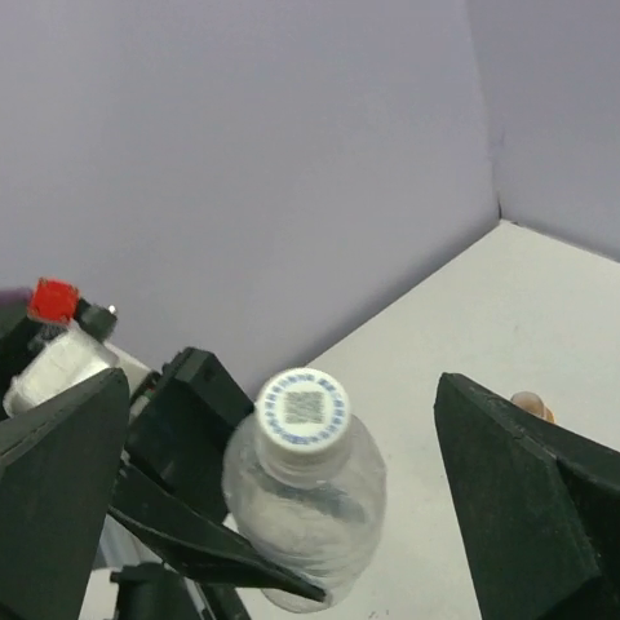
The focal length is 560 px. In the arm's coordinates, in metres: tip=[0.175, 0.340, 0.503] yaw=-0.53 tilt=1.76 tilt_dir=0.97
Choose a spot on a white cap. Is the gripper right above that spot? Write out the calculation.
White cap: at (301, 406)
Where the gripper would land: (315, 445)
Offset right in the image ≈ -0.002 m
Offset up in the image ≈ 0.012 m
Image right, in the arm's axes = (cos(yaw), sin(yaw)) = (cos(-0.53), sin(-0.53)) = (0.863, -0.506)
Image up, in the arm's axes = (-sin(yaw), cos(yaw)) = (0.506, 0.863)
Move = offset right × image right + offset up × image up = -0.002 × (0.863, -0.506) + 0.012 × (0.506, 0.863) = (0.004, 0.011) m
Goal = tip + move = (0.175, 0.340) + (0.004, 0.011) = (0.179, 0.351) m
Distance to move = √(0.004² + 0.011²) = 0.012 m
Lined up (within 0.02 m)? 0.012 < 0.02, so yes
